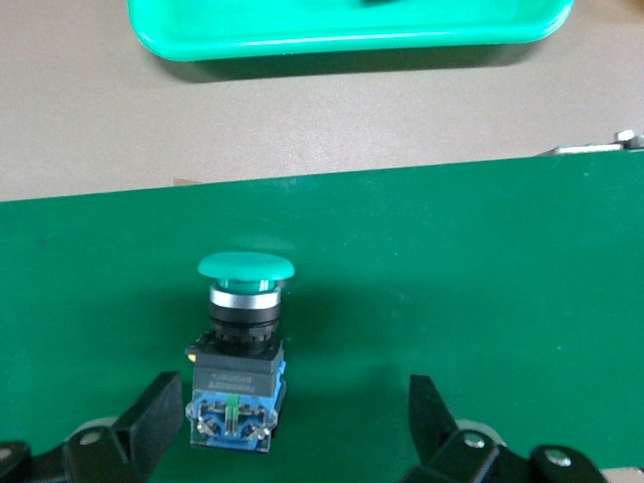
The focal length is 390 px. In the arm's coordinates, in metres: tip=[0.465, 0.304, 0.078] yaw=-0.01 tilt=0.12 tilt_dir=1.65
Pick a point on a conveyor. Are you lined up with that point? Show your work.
Conveyor: at (484, 271)
Going straight down, the gripper lands at: (301, 374)
Offset right in the image ~ 0.085 m
Offset up in the image ~ 0.046 m
Image right, in the arm's axes = (cos(yaw), sin(yaw)) = (cos(-0.01), sin(-0.01)) = (1.000, -0.010)
Image up, in the arm's axes = (-sin(yaw), cos(yaw)) = (0.010, 1.000)
Move = offset right * image right + offset up * image up = 0.085 * (1.000, -0.010) + 0.046 * (0.010, 1.000) = (0.085, 0.045) m
Goal = tip + move = (0.465, 0.304) + (0.085, 0.045) = (0.550, 0.349) m
Distance to move = sqrt(0.085**2 + 0.045**2) = 0.096 m
Lined up (within 0.02 m)? 0.096 >= 0.02, so no
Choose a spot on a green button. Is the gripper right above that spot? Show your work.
Green button: at (237, 378)
Going straight down, the gripper lands at: (301, 374)
Offset right in the image ~ -0.021 m
Offset up in the image ~ 0.010 m
Image right, in the arm's axes = (cos(yaw), sin(yaw)) = (cos(-0.01), sin(-0.01)) = (1.000, -0.010)
Image up, in the arm's axes = (-sin(yaw), cos(yaw)) = (0.010, 1.000)
Move = offset right * image right + offset up * image up = -0.021 * (1.000, -0.010) + 0.010 * (0.010, 1.000) = (-0.021, 0.010) m
Goal = tip + move = (0.465, 0.304) + (-0.021, 0.010) = (0.444, 0.314) m
Distance to move = sqrt((-0.021)**2 + 0.010**2) = 0.023 m
Lined up (within 0.02 m)? 0.023 >= 0.02, so no
